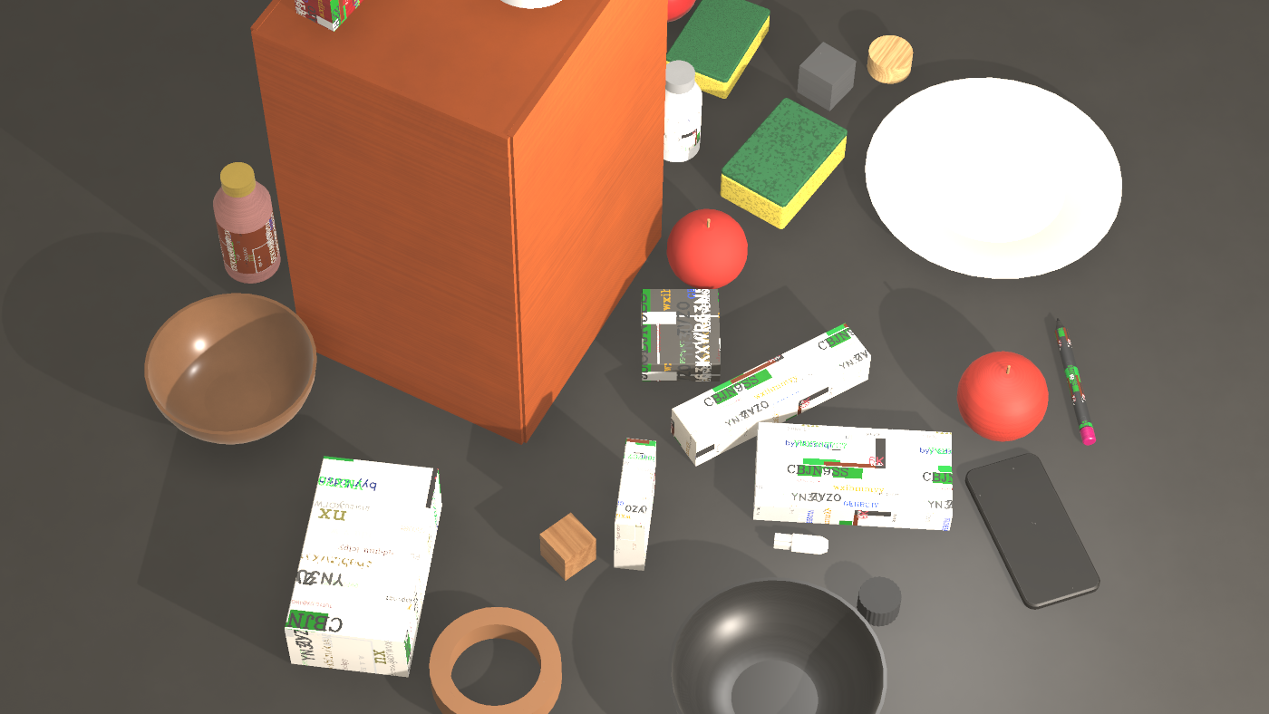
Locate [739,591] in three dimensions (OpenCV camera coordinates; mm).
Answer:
(87, 195, 2270)

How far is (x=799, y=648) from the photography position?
7.483 feet

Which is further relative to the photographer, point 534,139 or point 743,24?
point 743,24

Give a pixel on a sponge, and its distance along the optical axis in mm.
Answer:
(721, 42), 2630 mm

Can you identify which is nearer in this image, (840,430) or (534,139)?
(534,139)

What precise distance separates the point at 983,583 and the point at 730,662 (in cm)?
23.3

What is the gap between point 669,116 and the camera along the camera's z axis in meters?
2.530

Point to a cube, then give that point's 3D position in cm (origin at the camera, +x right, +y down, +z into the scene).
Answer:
(826, 76), at (18.3, -26.7, 259.5)

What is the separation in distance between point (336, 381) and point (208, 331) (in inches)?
4.82

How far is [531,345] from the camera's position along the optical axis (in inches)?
90.63

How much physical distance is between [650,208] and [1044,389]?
39.0 cm

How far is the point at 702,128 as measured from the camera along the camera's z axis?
8.555 feet

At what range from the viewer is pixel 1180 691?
226.8cm

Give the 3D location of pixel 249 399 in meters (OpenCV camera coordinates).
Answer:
(-0.342, 0.037, 2.421)

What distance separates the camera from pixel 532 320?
2.276 m

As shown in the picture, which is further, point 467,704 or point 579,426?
point 579,426

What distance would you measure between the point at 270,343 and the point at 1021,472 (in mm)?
676

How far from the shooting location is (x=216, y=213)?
2.432 m

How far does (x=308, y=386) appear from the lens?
2.362 meters
